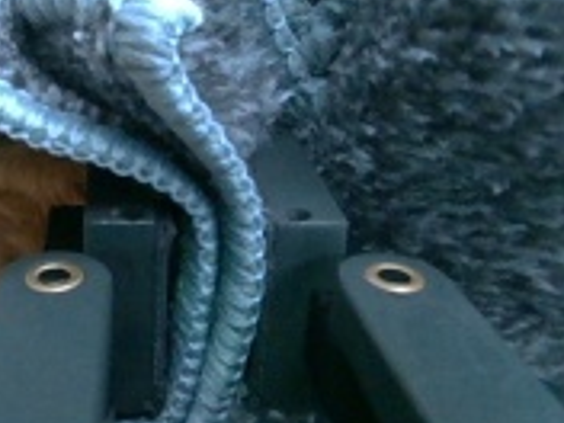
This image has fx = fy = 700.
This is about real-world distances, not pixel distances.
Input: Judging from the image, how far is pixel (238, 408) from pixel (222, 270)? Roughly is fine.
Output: 20 millimetres
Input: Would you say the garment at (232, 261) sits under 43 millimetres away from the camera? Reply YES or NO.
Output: NO
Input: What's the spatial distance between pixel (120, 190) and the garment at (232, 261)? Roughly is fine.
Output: 17 millimetres
